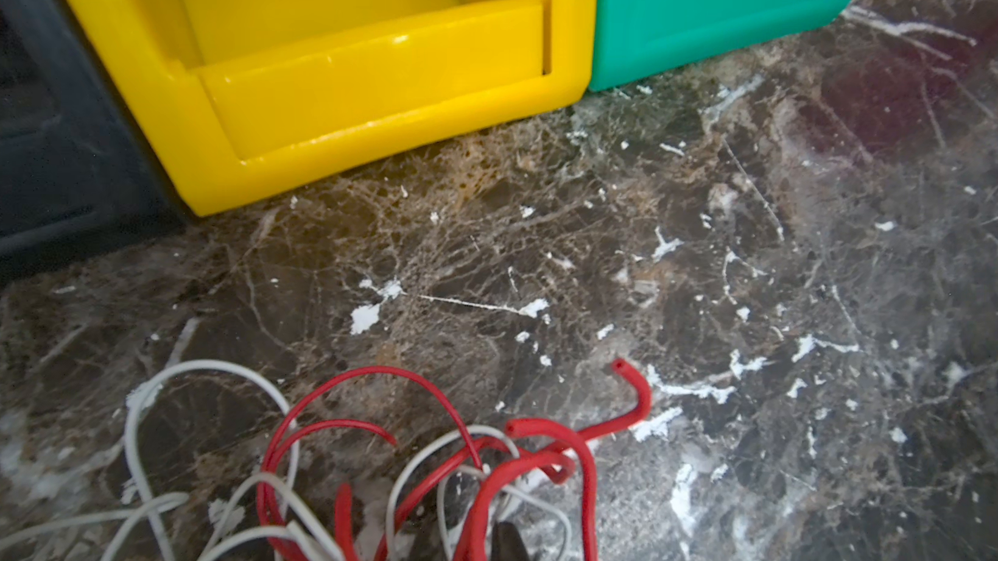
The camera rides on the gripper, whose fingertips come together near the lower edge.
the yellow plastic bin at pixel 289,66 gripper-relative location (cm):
left 4.1; up 9.3; forward 4.8
